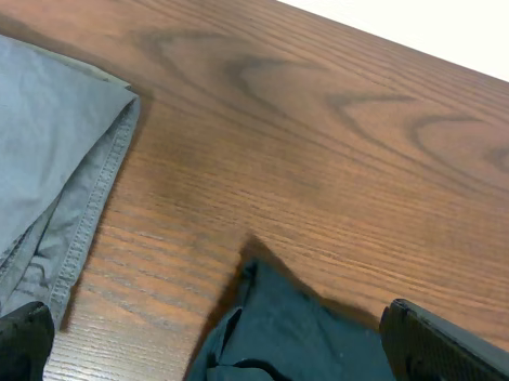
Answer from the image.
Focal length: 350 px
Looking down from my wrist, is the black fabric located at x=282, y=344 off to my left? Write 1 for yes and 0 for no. 0
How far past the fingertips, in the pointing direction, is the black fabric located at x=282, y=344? 5.6 inches.
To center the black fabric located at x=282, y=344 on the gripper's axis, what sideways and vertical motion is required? 2.2 inches to the right and 6.9 inches down.
